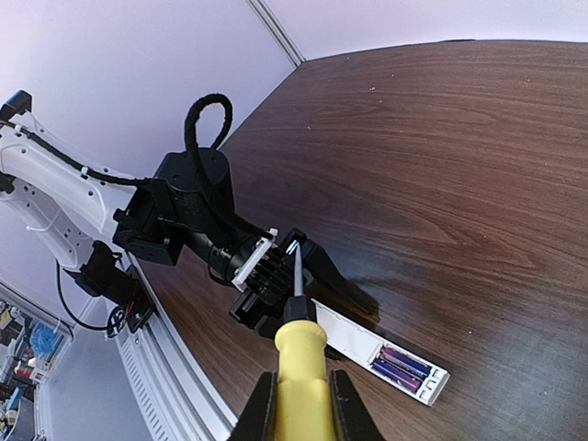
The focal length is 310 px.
1. nearer the camera? point (138, 118) or the yellow-handled screwdriver seen at (301, 367)
the yellow-handled screwdriver seen at (301, 367)
2. Need to know if point (383, 333) is further from the camera than point (290, 332).
yes
3. Work out how far point (297, 220) is from the camera's viewpoint. Roughly is fine.
about 421mm
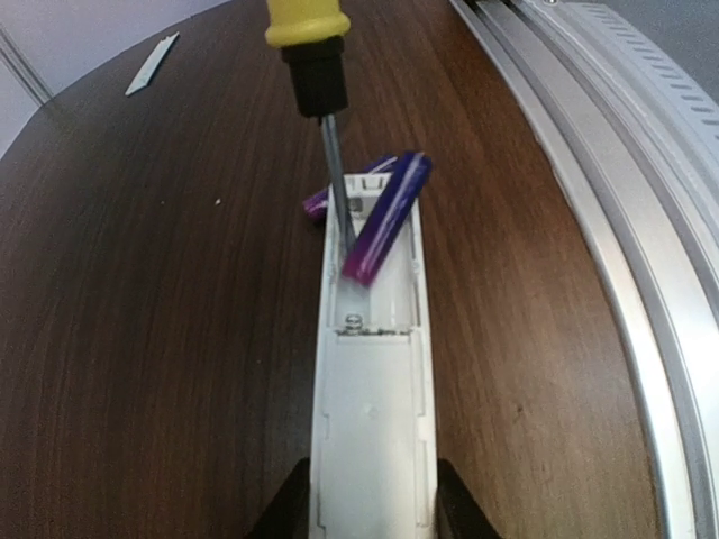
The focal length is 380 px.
4. nearer the camera? the metal rail seen at (628, 168) or the flat white cover strip seen at (151, 63)
the metal rail
5. Need to know if point (216, 231) is further from the camera than the white remote control seen at (371, 427).
yes
6. Work out how far point (585, 326) is from the camera's viewpoint. Roughly is fine.
about 106mm
